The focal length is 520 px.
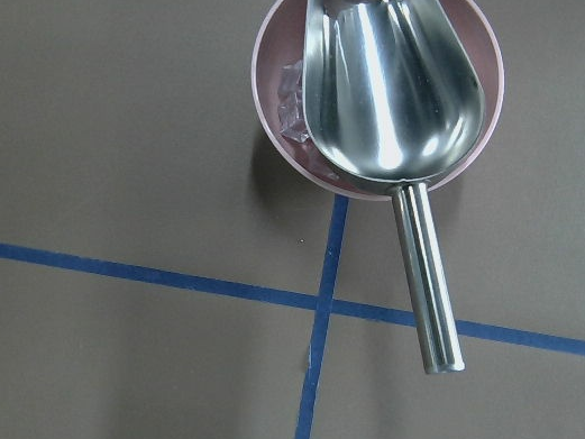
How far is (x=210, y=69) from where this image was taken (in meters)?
0.381

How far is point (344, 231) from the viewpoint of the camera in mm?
365

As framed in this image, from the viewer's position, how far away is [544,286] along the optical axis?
1.177 ft

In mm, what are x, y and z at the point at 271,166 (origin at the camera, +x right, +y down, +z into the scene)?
(-15, -38, 372)

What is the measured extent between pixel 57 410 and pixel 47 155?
175 millimetres

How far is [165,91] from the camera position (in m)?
0.379

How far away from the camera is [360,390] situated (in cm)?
35.0

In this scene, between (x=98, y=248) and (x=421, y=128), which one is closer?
(x=421, y=128)

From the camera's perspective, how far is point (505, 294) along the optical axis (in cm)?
35.8

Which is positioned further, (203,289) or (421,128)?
(203,289)

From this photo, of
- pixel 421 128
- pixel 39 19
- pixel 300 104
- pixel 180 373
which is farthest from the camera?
pixel 39 19

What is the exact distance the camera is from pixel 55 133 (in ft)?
1.230

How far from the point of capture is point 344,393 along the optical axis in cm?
34.9

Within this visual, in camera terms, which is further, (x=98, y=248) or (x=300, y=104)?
(x=98, y=248)

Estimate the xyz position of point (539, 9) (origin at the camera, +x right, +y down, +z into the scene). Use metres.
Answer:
(0.186, -0.158, 0.388)

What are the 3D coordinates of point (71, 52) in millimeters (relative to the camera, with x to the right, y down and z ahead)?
(-160, -122, 383)

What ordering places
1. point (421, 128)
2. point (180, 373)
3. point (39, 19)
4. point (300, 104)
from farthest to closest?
point (39, 19)
point (180, 373)
point (300, 104)
point (421, 128)

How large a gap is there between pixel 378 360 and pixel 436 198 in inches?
4.77

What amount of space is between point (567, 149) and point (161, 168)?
293 mm

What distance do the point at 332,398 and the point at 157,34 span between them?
0.288 metres

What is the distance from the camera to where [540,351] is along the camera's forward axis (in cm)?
35.3

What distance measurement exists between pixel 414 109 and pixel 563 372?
0.213 metres

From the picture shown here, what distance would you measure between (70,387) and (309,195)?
0.208 metres
